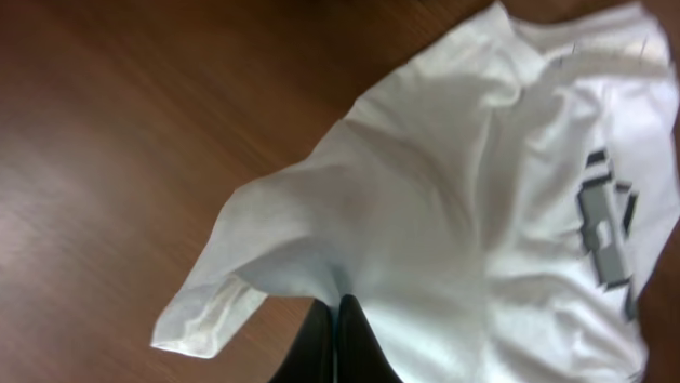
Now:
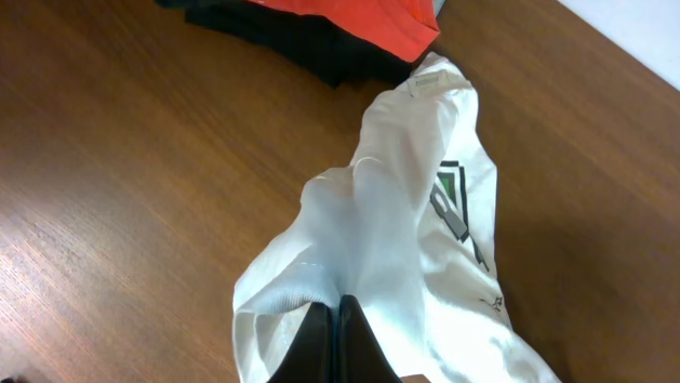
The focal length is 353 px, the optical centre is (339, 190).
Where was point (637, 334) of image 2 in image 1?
out of view
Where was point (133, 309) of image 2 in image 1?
[37, 306]
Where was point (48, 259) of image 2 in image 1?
out of view
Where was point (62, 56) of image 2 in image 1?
out of view
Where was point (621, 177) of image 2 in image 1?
out of view
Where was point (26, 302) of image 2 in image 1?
out of view
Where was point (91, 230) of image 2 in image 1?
out of view
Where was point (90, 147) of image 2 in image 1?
out of view
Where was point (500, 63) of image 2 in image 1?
out of view
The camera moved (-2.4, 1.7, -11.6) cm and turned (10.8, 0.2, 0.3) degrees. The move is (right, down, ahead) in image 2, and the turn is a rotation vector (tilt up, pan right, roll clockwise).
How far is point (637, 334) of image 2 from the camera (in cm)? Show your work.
Match in image 1: out of view, so can't triangulate
Depth by eye ≈ 39.2 cm
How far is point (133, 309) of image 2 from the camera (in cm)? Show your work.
Match in image 1: (37, 306)
Lens distortion: small
Corrected for the turn = (37, 306) rotated by (-10.8, -0.2, -0.3) degrees = (9, 388)
Disparity in x = 9 - 133 = -124 px
Pixels from centre = 9 - 339 = -330 px
Depth = (focal length * move right - pixels from centre * move ahead) / disparity = (353 * (-2.4) - (-330) * (-11.6)) / (-124) = (-847.2 - 3828) / (-124) = -4675.2 / (-124) = 37.7 cm
